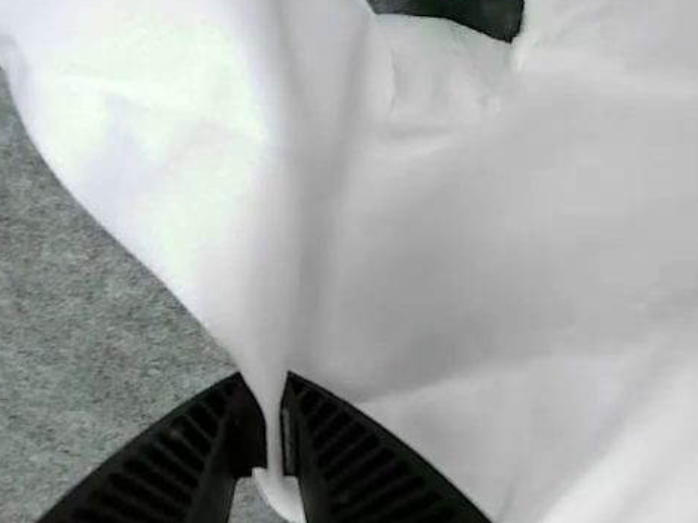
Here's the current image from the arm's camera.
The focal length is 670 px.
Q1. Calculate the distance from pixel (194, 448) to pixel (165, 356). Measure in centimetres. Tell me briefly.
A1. Measured point to point, pixel (194, 448) and pixel (165, 356) are 11.6 cm apart.

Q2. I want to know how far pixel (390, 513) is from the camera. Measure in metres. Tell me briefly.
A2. Seen from the camera, pixel (390, 513) lies at a depth of 0.092 m.

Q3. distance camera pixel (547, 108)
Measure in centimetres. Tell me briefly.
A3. Pixel (547, 108) is at a depth of 17.1 cm.

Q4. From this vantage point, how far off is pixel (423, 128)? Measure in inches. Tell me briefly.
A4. Measured from the camera, pixel (423, 128) is 6.6 in away.

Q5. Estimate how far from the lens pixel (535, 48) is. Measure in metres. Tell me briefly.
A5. In this image, the depth of pixel (535, 48) is roughly 0.164 m.

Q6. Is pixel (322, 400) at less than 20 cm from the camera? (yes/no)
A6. yes

